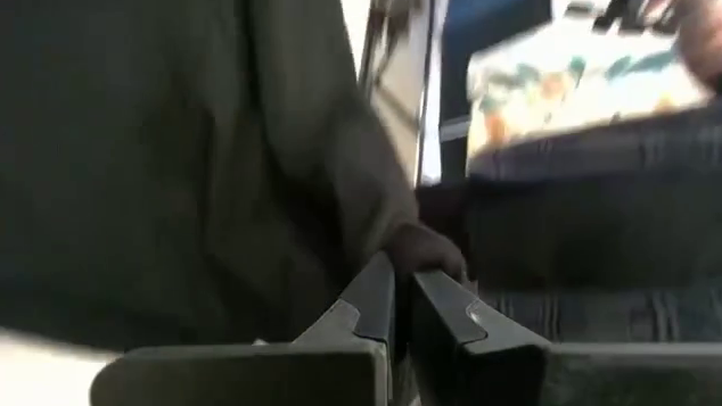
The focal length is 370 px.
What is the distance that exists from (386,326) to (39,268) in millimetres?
158

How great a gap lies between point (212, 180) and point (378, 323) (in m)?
0.167

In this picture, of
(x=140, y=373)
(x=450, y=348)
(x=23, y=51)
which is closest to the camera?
(x=140, y=373)

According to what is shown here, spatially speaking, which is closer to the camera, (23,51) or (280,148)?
(23,51)

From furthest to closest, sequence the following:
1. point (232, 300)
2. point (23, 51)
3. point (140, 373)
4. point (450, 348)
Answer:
1. point (232, 300)
2. point (23, 51)
3. point (450, 348)
4. point (140, 373)

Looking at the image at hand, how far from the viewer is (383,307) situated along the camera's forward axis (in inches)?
2.77

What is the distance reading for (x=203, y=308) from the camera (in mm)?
199

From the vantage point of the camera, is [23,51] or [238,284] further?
[238,284]

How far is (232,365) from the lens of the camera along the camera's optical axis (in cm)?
3.5

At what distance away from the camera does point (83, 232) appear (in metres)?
0.159

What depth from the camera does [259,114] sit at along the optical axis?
0.224 m

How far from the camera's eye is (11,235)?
14.2 centimetres

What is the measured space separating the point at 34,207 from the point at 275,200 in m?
0.115

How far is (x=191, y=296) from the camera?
19.5 cm

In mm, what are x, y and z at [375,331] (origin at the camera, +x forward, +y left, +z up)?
(61, -2, -22)

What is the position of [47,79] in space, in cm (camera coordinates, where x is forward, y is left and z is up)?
(15.3, 13.0, 5.2)

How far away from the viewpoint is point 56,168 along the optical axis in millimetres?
154

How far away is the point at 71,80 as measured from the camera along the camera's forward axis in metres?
0.160

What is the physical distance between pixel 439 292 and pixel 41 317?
16.3 centimetres

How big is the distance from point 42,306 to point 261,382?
16.5 centimetres

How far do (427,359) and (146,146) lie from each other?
6.69 inches

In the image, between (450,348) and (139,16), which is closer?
(450,348)

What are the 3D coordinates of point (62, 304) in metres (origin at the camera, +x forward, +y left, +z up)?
(0.153, 0.125, -0.042)
